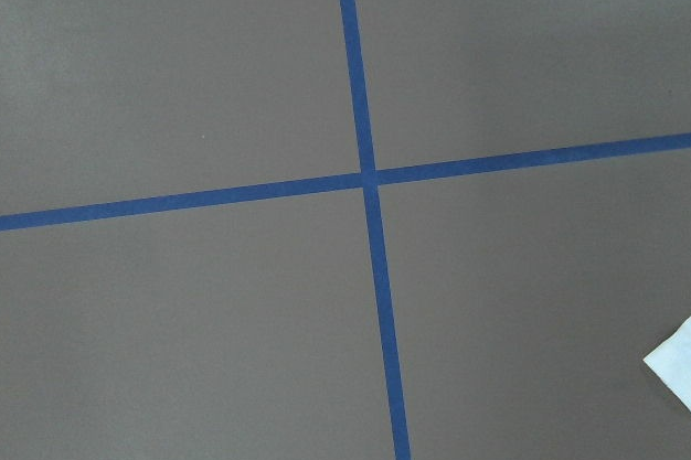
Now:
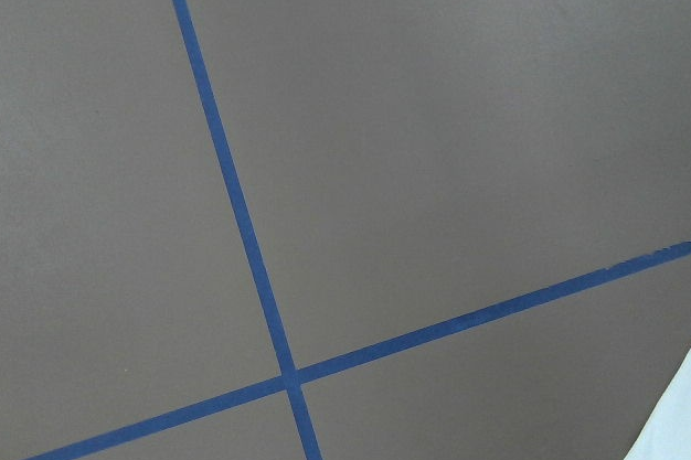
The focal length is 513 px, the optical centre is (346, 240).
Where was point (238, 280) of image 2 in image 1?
[333, 68]
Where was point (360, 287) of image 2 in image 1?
[458, 99]
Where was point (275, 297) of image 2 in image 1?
[368, 92]
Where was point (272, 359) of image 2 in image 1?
[353, 154]
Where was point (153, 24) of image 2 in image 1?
out of view
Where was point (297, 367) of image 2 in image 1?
[377, 169]
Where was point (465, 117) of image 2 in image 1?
out of view
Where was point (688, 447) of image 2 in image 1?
out of view
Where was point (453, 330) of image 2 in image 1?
[545, 162]
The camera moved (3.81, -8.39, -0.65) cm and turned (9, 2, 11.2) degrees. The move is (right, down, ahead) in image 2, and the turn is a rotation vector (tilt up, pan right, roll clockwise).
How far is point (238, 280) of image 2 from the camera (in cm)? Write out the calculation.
In image 1: (333, 68)
Lens distortion: small
With the camera's turn undone = (333, 68) rotated by (-9, -2, -11.2) degrees = (292, 160)
Shift in y = 160 - 280 = -120 px
Pixels from centre = 160 - 240 = -80 px
Depth = (focal length × move down - pixels from centre × move ahead) / shift = (513 × (-8.39) - (-80) × (-0.65)) / (-120) = (-4304.07 - 52) / (-120) = -4356.07 / (-120) = 36.3 cm
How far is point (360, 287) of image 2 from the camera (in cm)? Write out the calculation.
In image 1: (458, 99)
Lens distortion: small
With the camera's turn undone = (458, 99) rotated by (-9, -2, -11.2) degrees = (416, 166)
Shift in y = 166 - 287 = -121 px
Pixels from centre = 166 - 240 = -74 px
Depth = (focal length × move down - pixels from centre × move ahead) / shift = (513 × (-8.39) - (-74) × (-0.65)) / (-121) = (-4304.07 - 48.1) / (-121) = -4352.17 / (-121) = 36.0 cm
